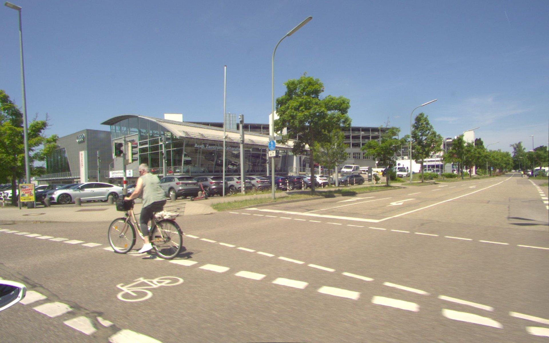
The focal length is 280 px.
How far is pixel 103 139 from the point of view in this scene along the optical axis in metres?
58.6

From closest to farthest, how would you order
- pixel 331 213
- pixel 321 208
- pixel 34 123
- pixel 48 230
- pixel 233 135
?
1. pixel 48 230
2. pixel 331 213
3. pixel 321 208
4. pixel 34 123
5. pixel 233 135

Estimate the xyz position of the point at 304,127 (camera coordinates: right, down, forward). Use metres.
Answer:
(1.95, -3.08, 18.13)

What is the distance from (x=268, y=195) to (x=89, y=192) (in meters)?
12.1

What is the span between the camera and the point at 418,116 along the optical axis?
36269mm

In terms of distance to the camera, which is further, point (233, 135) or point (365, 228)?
point (233, 135)

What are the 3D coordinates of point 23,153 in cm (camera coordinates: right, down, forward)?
(-1580, -138, 1760)

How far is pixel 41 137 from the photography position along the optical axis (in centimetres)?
1753

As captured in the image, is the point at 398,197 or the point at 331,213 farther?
the point at 398,197

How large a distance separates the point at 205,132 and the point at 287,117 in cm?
2770

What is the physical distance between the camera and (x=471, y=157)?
57.0 metres

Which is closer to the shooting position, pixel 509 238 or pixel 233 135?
pixel 509 238

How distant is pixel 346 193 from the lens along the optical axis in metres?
21.3

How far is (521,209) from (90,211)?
1950 cm

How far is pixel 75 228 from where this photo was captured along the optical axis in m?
8.98

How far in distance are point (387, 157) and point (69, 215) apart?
2671cm

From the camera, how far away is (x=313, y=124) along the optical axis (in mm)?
16751

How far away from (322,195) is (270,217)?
8.76 meters

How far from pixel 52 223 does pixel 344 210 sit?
11.4 meters

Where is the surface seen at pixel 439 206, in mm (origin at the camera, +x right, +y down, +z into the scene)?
(8072, 1387, 13758)

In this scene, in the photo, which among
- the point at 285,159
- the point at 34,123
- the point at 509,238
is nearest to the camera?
the point at 509,238

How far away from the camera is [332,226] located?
8539mm

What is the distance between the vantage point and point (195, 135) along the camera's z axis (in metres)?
37.9
